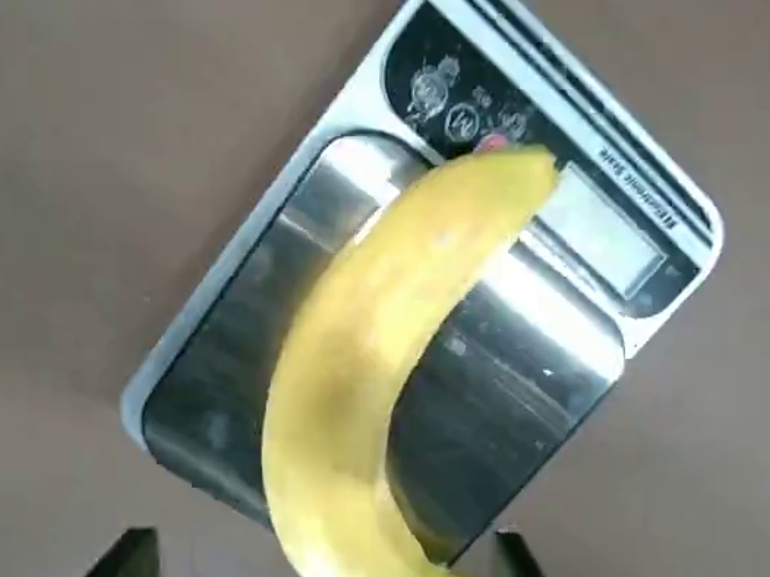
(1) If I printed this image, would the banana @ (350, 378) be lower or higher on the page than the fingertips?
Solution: higher
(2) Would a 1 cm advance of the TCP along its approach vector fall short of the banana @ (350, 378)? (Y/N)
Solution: Y
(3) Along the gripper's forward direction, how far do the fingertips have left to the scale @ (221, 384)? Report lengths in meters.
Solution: 0.06
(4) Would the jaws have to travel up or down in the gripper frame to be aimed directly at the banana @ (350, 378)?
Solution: up
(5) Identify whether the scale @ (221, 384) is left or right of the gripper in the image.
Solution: left
